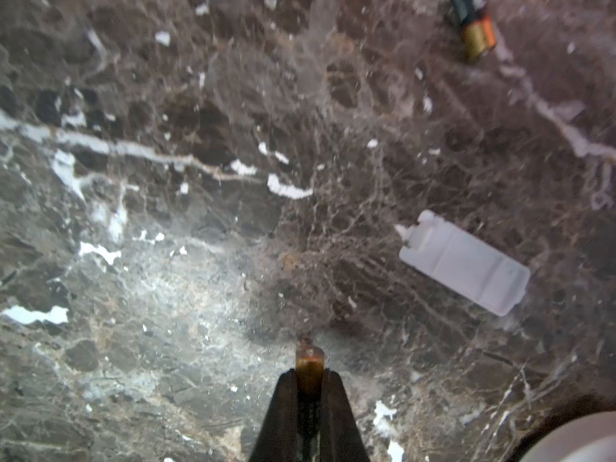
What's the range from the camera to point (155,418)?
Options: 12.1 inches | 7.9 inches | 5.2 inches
5.2 inches
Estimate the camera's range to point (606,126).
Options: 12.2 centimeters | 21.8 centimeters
12.2 centimeters
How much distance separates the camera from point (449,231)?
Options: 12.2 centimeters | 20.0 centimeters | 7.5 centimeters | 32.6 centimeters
12.2 centimeters
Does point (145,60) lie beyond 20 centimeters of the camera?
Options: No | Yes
No
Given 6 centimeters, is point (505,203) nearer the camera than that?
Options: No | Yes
No
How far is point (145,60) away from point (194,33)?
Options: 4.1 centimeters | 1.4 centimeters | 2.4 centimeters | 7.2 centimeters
2.4 centimeters
